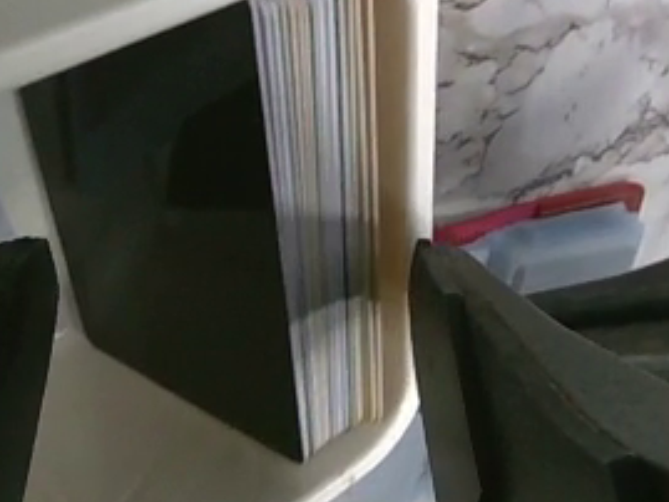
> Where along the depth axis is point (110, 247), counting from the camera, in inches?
Approx. 6.6 in
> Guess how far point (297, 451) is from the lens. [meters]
Approx. 0.163 m
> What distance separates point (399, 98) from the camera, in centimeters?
Approx. 13.3 cm
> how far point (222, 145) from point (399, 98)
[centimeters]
Approx. 2.5 cm
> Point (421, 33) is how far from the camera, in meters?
Approx. 0.128 m
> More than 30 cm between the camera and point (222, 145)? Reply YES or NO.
NO
